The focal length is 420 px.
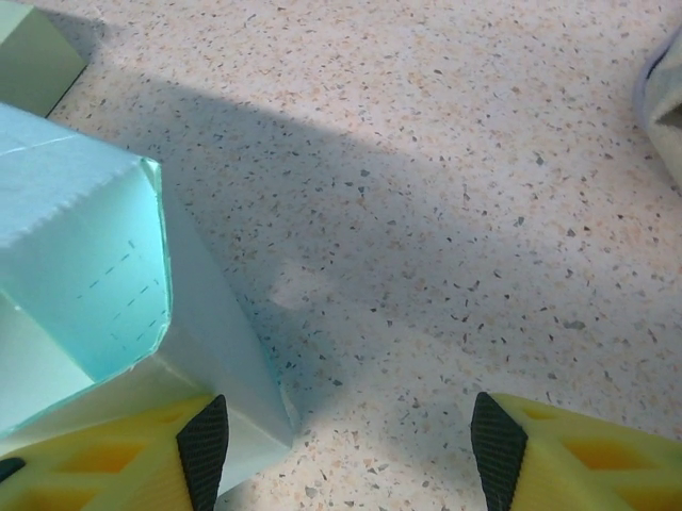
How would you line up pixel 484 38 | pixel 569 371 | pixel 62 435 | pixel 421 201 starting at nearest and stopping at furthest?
pixel 62 435, pixel 569 371, pixel 421 201, pixel 484 38

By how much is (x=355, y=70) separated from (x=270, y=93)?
48mm

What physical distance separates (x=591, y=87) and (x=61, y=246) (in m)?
0.220

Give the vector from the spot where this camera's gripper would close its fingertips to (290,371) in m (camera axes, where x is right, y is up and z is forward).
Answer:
(-0.022, -0.010, 0.074)

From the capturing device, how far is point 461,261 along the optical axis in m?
0.172

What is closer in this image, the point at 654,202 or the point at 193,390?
the point at 193,390

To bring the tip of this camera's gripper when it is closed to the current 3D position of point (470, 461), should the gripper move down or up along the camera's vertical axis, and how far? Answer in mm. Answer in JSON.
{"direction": "down", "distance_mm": 36}

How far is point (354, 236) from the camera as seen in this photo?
18.5 centimetres

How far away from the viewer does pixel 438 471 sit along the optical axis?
0.475 ft

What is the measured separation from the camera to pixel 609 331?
6.00 inches

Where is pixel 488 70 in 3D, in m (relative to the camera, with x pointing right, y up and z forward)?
(0.073, 0.095, 0.208)

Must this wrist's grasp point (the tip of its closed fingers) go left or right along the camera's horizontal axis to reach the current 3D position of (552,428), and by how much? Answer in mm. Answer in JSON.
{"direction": "right", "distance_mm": 35}

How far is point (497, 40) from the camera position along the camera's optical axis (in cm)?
21.4

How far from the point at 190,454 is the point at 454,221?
0.139 m

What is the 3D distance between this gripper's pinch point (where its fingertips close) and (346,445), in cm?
6.9

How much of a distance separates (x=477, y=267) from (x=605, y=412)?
6.7 centimetres

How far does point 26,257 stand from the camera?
0.226 feet

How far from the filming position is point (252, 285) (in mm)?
184

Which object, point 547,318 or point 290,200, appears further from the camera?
point 290,200

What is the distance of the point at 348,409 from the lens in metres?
0.158

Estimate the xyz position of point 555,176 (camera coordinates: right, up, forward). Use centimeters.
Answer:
(9.2, 3.6, 18.0)

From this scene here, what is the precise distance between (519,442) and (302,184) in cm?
15.4

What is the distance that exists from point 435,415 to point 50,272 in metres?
0.128

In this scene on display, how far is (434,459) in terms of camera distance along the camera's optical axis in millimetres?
146

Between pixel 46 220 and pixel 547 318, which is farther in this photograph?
pixel 547 318

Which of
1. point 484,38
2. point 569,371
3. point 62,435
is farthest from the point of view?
point 484,38

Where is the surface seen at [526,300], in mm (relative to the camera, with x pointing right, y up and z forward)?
(72, -16, 162)
